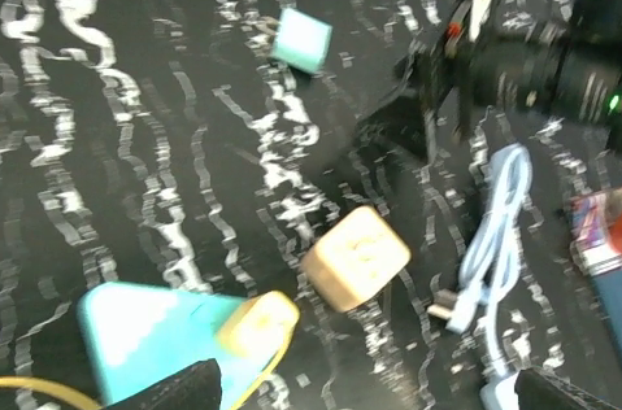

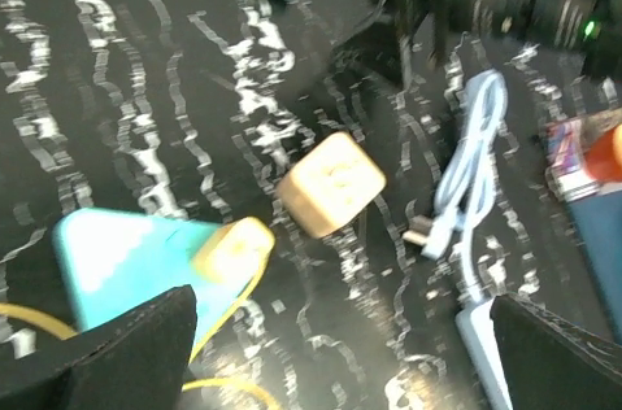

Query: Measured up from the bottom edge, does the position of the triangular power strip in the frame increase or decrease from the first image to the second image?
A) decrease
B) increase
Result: B) increase
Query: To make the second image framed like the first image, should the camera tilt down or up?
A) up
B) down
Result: A) up
